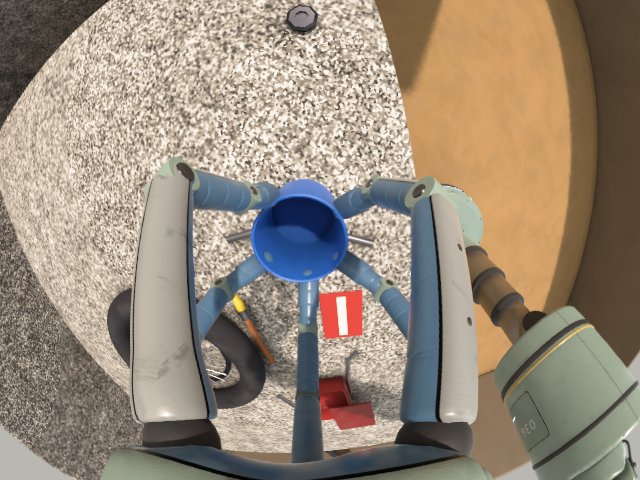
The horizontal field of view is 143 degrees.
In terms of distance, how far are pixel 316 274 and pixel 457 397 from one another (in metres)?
0.139

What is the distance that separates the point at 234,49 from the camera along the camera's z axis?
0.305m

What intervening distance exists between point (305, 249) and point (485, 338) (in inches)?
88.63

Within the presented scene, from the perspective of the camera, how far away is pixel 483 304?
26.03 inches

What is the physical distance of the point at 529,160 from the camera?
1119 mm

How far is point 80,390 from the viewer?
0.772 metres

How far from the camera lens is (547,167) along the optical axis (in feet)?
3.700

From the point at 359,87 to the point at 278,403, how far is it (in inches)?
33.66

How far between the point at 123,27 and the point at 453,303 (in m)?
0.604

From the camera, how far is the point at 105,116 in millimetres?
330

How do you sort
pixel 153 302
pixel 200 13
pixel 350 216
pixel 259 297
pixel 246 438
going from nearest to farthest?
pixel 153 302, pixel 350 216, pixel 200 13, pixel 259 297, pixel 246 438

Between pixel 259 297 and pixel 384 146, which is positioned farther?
pixel 259 297

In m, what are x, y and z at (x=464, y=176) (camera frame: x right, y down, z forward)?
(0.765, -0.336, 1.181)

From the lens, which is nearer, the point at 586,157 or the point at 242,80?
the point at 242,80

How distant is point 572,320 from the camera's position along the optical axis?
34.2 centimetres

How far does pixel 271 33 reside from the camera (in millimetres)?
297

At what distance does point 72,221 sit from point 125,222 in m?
0.204

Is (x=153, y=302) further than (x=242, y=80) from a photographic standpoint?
No

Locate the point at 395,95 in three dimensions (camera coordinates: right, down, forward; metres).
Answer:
(0.117, -0.224, 0.342)

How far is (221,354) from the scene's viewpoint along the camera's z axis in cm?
58.8

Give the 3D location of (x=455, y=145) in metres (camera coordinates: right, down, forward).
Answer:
(0.686, -0.478, 1.112)

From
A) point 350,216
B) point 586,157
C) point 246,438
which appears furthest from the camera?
point 586,157

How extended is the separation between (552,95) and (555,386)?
5.426 feet
